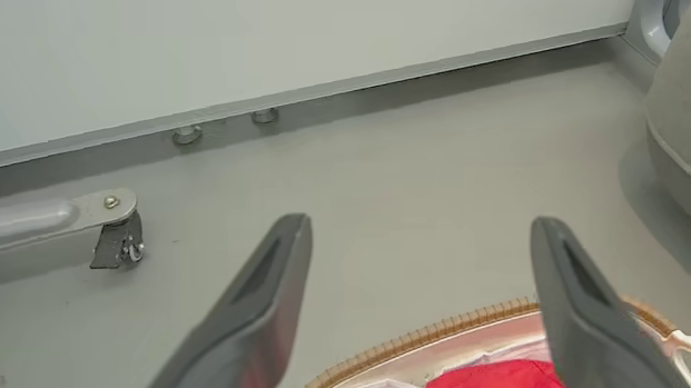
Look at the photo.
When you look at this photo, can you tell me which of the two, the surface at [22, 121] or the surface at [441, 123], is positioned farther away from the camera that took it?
surface at [441, 123]

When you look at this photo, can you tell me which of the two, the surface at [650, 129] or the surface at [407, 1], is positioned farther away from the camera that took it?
surface at [407, 1]

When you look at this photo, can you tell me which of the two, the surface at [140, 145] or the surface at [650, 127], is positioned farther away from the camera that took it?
surface at [140, 145]

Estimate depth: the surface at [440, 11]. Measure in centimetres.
68.0

